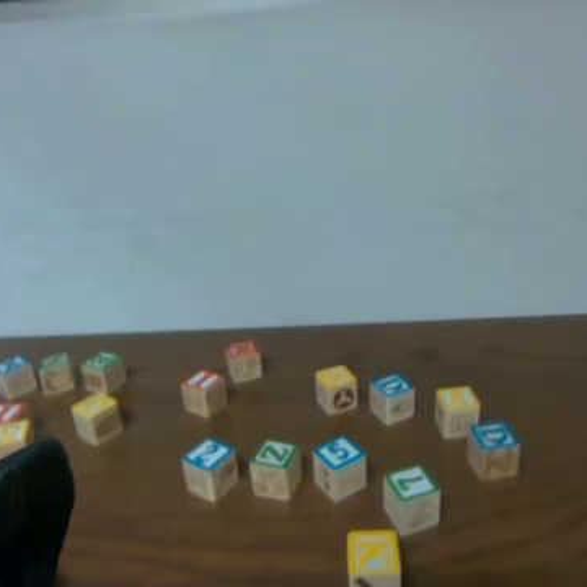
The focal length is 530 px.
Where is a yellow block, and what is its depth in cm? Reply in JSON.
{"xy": [372, 543], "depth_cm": 31.2}
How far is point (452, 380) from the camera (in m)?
0.524
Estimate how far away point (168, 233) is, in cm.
60.8
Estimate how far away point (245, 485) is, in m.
0.410
